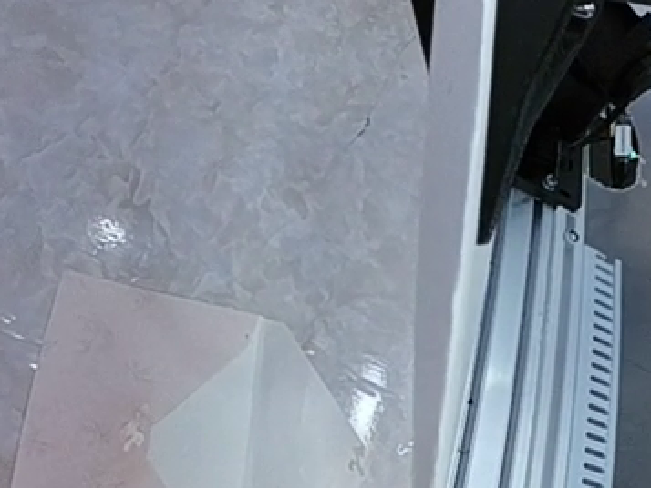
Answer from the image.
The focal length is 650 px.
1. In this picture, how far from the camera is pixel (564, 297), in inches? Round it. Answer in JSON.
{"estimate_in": 17}
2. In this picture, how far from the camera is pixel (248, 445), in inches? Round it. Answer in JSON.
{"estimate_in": 13}
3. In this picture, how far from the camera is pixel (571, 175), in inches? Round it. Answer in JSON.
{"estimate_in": 20}
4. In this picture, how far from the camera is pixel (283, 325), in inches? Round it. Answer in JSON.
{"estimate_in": 14}
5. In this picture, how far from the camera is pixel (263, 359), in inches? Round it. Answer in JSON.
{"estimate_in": 14}
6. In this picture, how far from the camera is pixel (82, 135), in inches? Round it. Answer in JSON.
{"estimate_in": 15}
